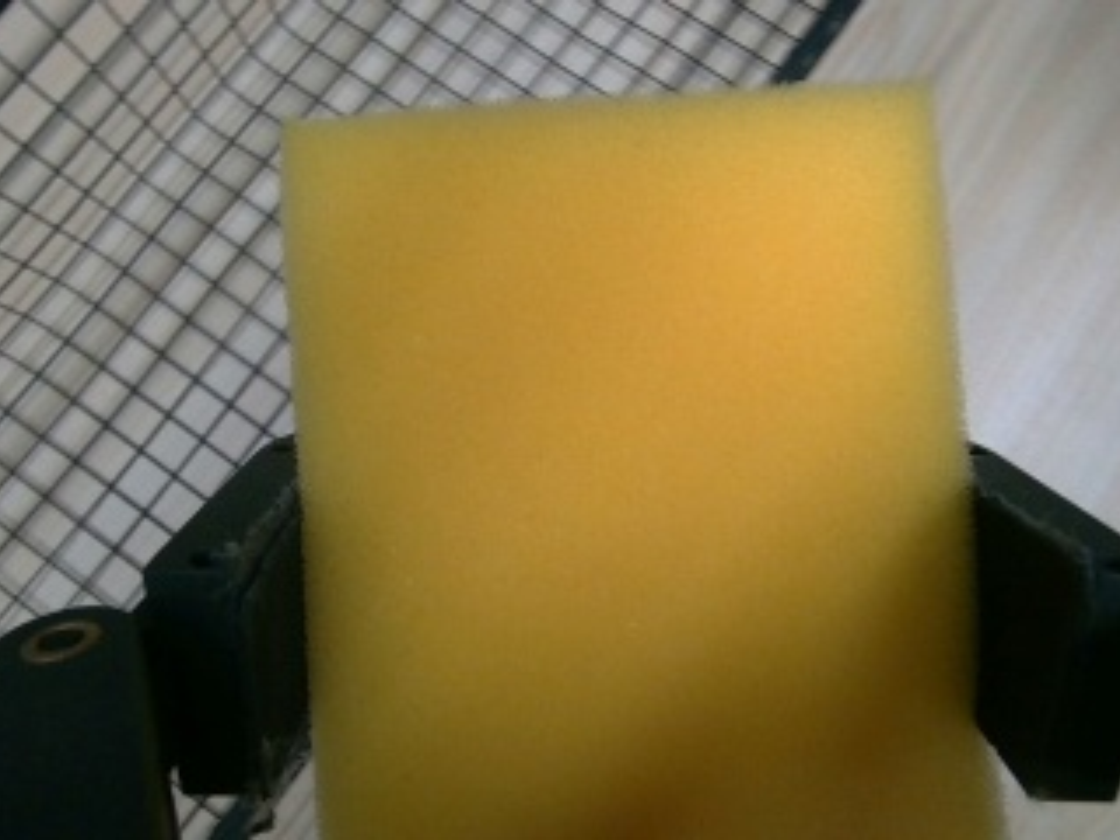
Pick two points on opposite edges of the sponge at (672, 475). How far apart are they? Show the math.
Physical span ≈ 6.7 cm
Edges: (306, 497), (963, 459)
Apparent span = √((963 - 306)² + (497 - 459)²) = 658 px
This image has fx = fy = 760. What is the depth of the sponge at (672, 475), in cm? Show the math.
Depth = focal length · physical span / apparent span = 760 · 6.7 / 658 = 7.7 cm
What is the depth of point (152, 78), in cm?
23.7
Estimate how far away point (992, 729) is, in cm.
7.7
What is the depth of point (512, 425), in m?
0.075
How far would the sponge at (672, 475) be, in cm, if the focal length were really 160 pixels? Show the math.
Depth = focal length · physical span / apparent span = 160 · 6.7 / 658 = 1.6 cm
